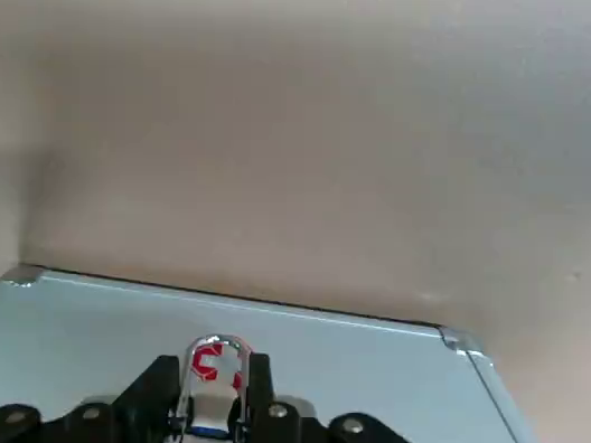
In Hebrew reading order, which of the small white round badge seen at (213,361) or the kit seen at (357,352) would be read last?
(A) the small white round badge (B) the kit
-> A
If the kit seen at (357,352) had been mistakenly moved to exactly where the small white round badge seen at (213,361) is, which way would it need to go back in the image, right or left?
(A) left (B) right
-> B
